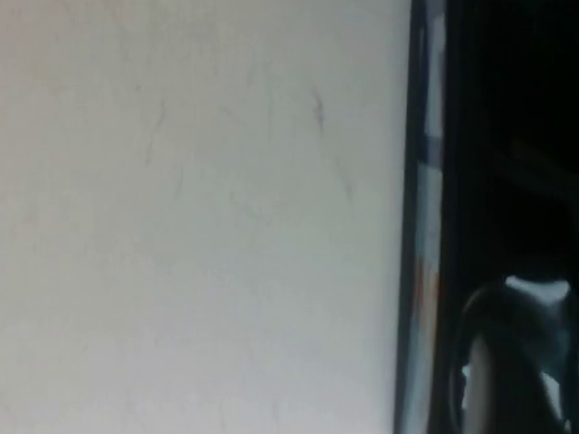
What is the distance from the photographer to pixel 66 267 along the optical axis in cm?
22.0

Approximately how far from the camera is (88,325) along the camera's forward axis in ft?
0.727

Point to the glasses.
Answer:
(541, 351)

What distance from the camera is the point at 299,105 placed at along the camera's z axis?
21.4 centimetres

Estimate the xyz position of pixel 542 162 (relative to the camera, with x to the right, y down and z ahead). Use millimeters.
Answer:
(59, -13, 183)

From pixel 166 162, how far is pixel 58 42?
41 mm

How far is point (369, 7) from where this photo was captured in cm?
21.0

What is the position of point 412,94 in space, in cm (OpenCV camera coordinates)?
(3.3, -3.3, 21.1)

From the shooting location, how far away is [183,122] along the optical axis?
0.214 m

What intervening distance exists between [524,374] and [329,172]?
0.122 metres

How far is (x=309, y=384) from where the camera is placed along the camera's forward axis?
22.4 cm

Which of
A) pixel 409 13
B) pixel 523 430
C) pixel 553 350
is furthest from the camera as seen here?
pixel 409 13

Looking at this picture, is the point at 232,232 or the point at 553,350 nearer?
the point at 553,350

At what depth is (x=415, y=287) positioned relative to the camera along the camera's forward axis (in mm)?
211

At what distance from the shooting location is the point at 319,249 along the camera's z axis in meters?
0.218

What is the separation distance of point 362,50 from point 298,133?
0.028 meters

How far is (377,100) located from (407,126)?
1.1cm
